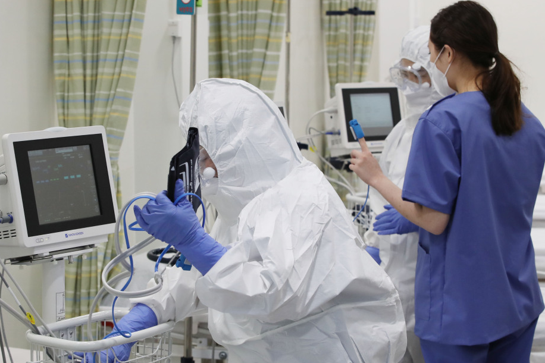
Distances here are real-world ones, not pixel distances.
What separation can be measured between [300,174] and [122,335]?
0.51 meters

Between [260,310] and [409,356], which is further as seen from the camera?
[409,356]

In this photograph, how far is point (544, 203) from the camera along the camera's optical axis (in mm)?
5021

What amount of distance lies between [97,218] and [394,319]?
0.74 m

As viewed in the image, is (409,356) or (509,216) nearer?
(509,216)

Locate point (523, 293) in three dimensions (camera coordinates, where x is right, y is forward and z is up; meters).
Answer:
(0.78, 2.23, -0.35)

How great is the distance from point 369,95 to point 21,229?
2.96 m

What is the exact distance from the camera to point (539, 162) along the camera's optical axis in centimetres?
221

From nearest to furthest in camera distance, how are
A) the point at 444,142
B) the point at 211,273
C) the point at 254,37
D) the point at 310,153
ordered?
the point at 211,273, the point at 444,142, the point at 254,37, the point at 310,153

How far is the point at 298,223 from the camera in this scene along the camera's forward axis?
4.62 ft

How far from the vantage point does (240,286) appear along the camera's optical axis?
1.31 meters

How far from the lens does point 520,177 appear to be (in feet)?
7.12

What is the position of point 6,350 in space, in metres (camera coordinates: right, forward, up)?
(-0.86, 2.23, -0.55)

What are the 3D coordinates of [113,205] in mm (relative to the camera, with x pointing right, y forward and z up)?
(-389, 1711, -59)

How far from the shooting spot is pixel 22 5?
9.37 feet

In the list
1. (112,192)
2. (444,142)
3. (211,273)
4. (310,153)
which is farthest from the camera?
(310,153)

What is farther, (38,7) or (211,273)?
(38,7)

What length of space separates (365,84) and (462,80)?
1.96m

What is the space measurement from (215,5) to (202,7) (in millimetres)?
262

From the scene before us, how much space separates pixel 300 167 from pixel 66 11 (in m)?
1.82

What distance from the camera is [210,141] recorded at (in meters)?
1.53

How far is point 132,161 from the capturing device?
11.3 feet

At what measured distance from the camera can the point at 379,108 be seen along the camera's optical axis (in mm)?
4219
